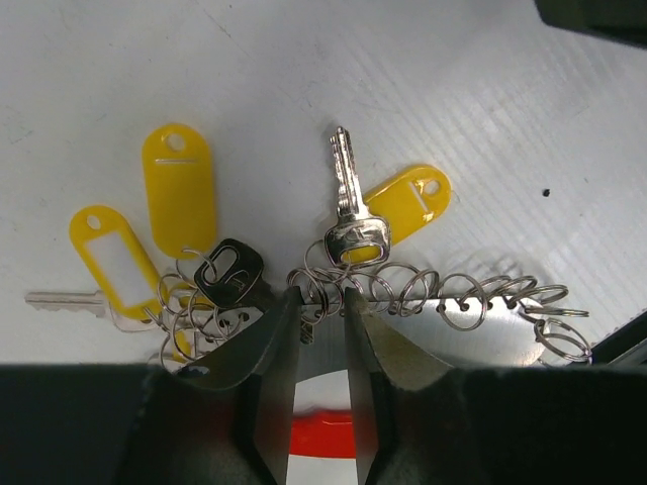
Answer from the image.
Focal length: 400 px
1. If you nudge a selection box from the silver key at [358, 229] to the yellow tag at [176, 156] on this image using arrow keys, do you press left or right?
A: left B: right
A: left
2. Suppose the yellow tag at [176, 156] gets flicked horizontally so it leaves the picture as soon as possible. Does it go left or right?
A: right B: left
B: left
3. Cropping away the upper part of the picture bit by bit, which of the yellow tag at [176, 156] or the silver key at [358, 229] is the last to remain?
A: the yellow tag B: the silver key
B: the silver key
